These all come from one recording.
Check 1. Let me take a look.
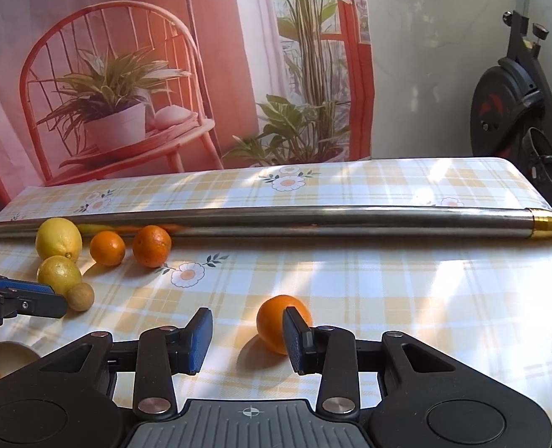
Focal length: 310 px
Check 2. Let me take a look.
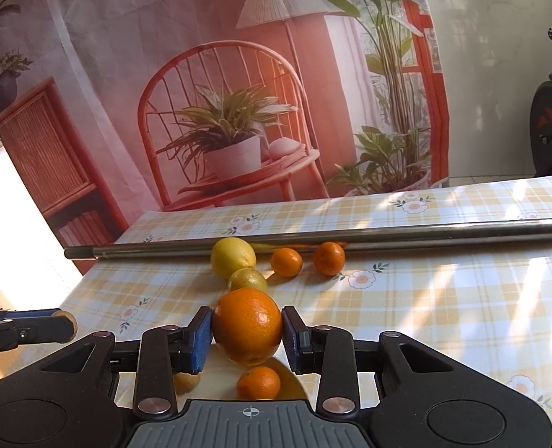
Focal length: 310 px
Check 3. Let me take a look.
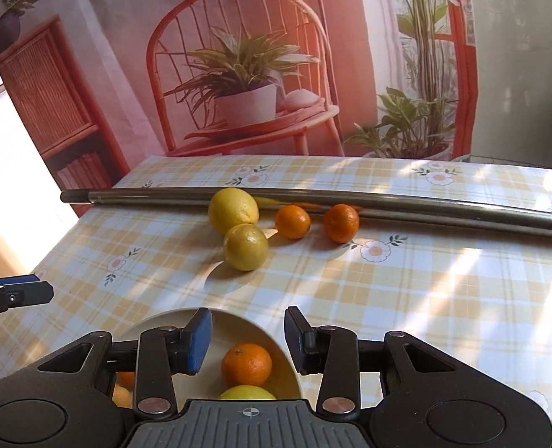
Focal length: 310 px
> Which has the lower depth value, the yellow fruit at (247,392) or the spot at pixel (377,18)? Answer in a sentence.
Comparing the yellow fruit at (247,392) with the spot at pixel (377,18), the nearer to the camera is the yellow fruit at (247,392).
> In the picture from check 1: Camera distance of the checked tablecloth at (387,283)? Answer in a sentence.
The checked tablecloth at (387,283) is at a depth of 23.0 centimetres.
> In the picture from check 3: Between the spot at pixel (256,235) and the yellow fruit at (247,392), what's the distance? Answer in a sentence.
The vector from the spot at pixel (256,235) to the yellow fruit at (247,392) has a length of 15.9 centimetres.
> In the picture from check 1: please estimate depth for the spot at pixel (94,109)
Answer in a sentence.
The spot at pixel (94,109) has a depth from the camera of 55.5 centimetres.
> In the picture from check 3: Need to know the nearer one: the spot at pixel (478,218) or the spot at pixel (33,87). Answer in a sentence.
Checking the spot at pixel (478,218) against the spot at pixel (33,87), the one with less depth is the spot at pixel (478,218).
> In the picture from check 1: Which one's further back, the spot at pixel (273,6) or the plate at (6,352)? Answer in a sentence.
Of the spot at pixel (273,6) and the plate at (6,352), the one with the larger depth is the spot at pixel (273,6).
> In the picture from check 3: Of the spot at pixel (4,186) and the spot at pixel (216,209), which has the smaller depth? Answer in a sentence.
Of the spot at pixel (4,186) and the spot at pixel (216,209), the one in front from the camera's view is the spot at pixel (216,209).
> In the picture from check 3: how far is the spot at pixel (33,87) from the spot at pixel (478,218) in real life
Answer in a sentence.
The vector from the spot at pixel (478,218) to the spot at pixel (33,87) has a length of 83.3 centimetres.
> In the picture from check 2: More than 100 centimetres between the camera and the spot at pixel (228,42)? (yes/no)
No
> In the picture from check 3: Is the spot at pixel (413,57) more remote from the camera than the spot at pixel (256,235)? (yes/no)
Yes
